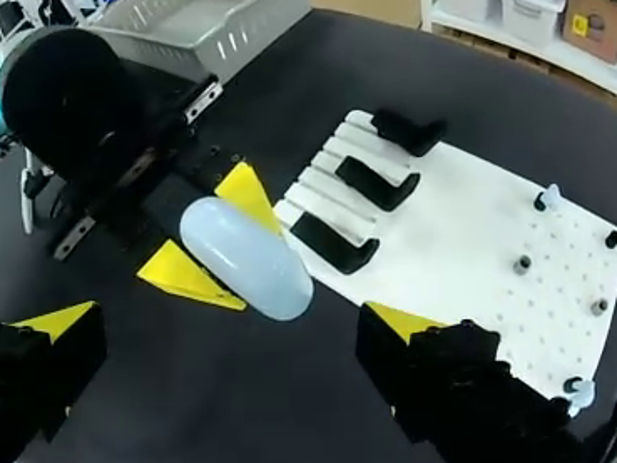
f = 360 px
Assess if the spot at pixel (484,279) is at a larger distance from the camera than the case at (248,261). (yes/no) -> yes
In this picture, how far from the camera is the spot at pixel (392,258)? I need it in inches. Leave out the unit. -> 10.0
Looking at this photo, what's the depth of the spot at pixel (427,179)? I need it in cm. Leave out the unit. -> 27.9
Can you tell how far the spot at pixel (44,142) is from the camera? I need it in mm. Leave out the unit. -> 135
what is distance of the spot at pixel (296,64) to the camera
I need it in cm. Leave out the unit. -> 39.7
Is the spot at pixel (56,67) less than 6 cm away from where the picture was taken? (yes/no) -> no
